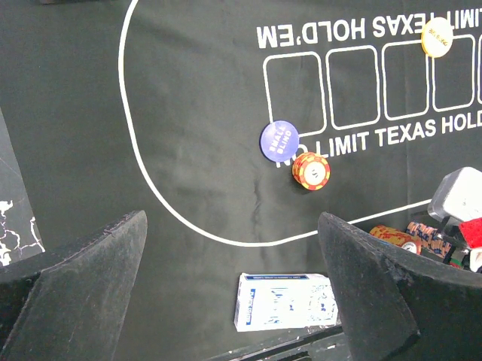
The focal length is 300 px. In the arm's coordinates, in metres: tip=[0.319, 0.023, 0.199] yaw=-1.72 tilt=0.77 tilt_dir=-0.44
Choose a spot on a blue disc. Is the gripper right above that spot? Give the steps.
Blue disc: at (280, 137)
Spot straight below the gripper: (187, 176)
Gap right in the image: about 0.107 m
Gap up in the image: about 0.043 m
Image right, in the arm's axes = (cos(yaw), sin(yaw)) = (cos(-1.72), sin(-1.72)) = (-0.149, -0.989)
Image up, in the arm's axes = (-sin(yaw), cos(yaw)) = (0.989, -0.149)
Move = gap right * image right + gap up * image up = 0.107 * (-0.149, -0.989) + 0.043 * (0.989, -0.149) = (0.027, -0.112) m
New position = tip + move = (0.319, 0.023) + (0.027, -0.112) = (0.346, -0.089) m
Distance to move = sqrt(0.027^2 + (-0.112)^2) = 0.115 m
Lined up (within 0.02 m)? 0.115 >= 0.02, so no
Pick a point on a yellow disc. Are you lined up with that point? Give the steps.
Yellow disc: at (437, 33)
Spot straight below the gripper: (187, 176)
Gap right in the image: about 0.321 m
Gap up in the image: about 0.180 m
Image right, in the arm's axes = (cos(yaw), sin(yaw)) = (cos(-1.72), sin(-1.72)) = (-0.149, -0.989)
Image up, in the arm's axes = (-sin(yaw), cos(yaw)) = (0.989, -0.149)
Move = gap right * image right + gap up * image up = 0.321 * (-0.149, -0.989) + 0.180 * (0.989, -0.149) = (0.130, -0.344) m
New position = tip + move = (0.319, 0.023) + (0.130, -0.344) = (0.449, -0.321) m
Distance to move = sqrt(0.130^2 + (-0.344)^2) = 0.368 m
Lined up (within 0.02 m)? 0.368 >= 0.02, so no
